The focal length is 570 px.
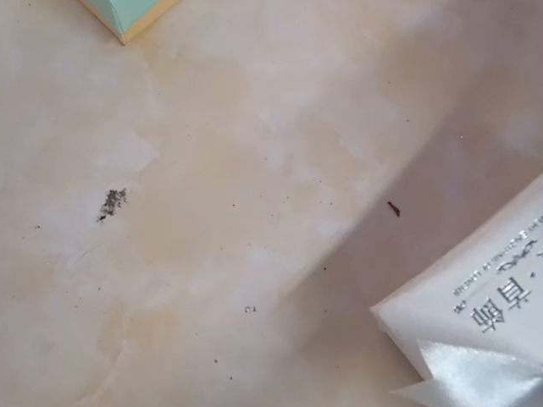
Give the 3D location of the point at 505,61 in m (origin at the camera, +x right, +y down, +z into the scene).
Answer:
(0.091, -0.051, 0.228)

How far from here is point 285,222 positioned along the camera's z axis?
0.20 metres

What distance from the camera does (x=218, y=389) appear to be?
17.2 centimetres

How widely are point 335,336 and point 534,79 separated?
0.408 feet

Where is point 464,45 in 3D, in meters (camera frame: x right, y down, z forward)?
(0.076, -0.058, 0.230)

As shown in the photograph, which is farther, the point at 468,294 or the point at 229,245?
the point at 229,245

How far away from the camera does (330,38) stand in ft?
0.75

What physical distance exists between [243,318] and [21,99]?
0.373 ft

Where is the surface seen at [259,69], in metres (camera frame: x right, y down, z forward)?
(-0.005, -0.047, 0.221)

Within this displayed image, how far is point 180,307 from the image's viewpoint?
0.597 feet

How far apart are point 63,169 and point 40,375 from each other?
6.7cm

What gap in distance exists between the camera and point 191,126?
21.0 cm

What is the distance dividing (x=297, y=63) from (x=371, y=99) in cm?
3.1

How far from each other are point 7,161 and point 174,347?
0.09 metres

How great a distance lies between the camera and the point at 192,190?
199mm

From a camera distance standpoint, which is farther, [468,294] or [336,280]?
[336,280]

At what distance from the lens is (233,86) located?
21.8cm

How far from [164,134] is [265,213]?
47 millimetres

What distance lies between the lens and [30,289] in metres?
0.18

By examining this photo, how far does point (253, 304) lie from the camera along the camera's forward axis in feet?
0.60
